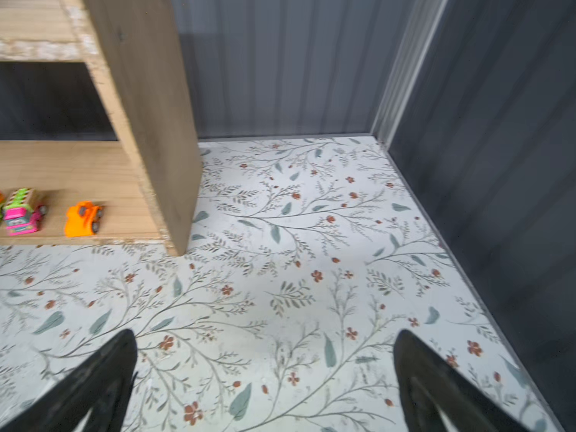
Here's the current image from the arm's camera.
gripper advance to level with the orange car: 21cm
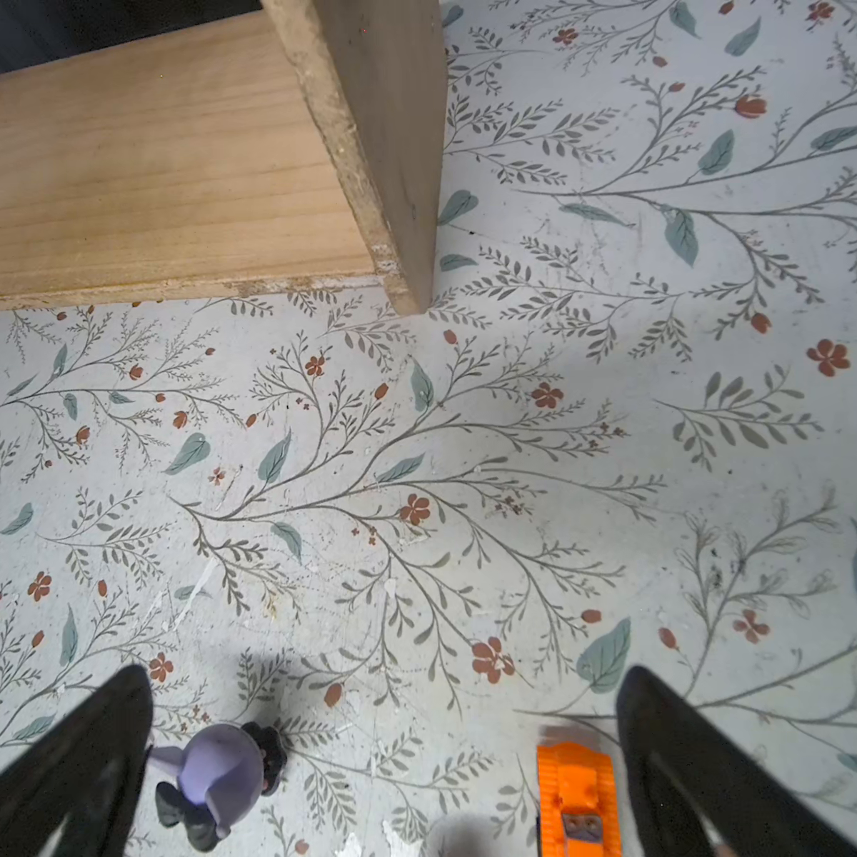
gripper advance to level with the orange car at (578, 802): 4cm
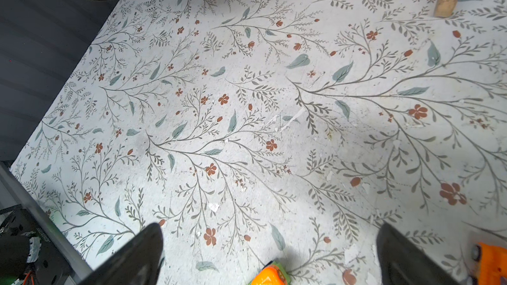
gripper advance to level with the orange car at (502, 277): 2cm
